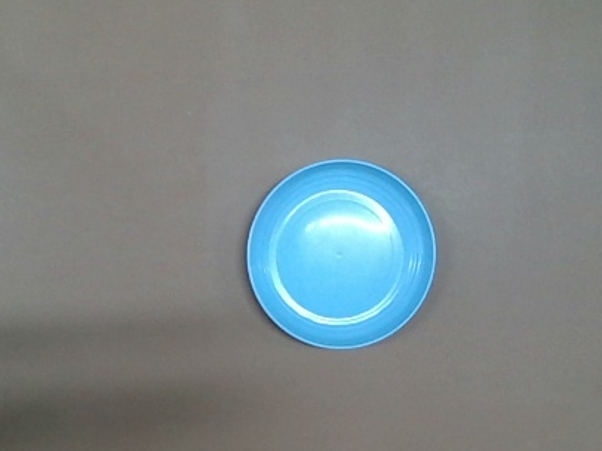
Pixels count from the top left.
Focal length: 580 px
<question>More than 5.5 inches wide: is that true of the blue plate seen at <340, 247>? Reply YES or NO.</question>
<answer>YES</answer>
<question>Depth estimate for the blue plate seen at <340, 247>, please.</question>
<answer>around 61.6 centimetres</answer>
